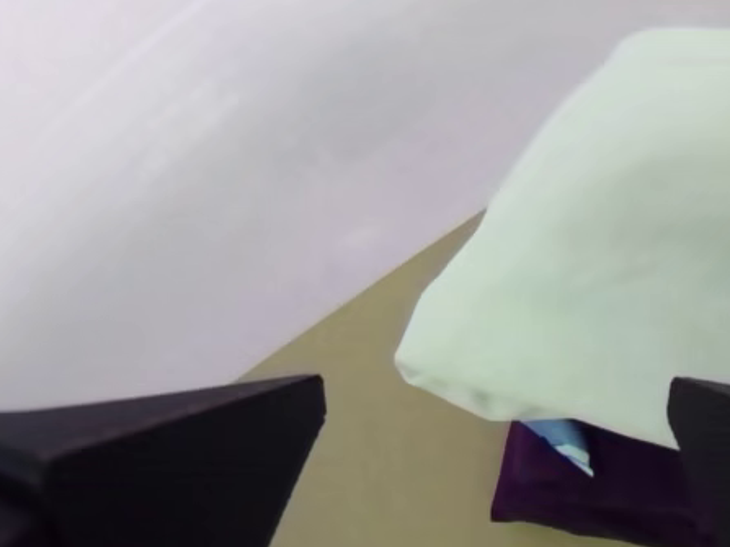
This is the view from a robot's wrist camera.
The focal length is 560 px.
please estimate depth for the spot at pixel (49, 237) ~43.9 centimeters.
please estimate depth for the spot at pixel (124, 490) ~5.8 centimeters.
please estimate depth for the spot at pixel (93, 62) ~36.2 centimeters.
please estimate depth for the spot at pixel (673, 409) ~9.3 centimeters.
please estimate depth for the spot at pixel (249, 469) ~8.2 centimeters.
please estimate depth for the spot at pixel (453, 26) ~43.7 centimeters.
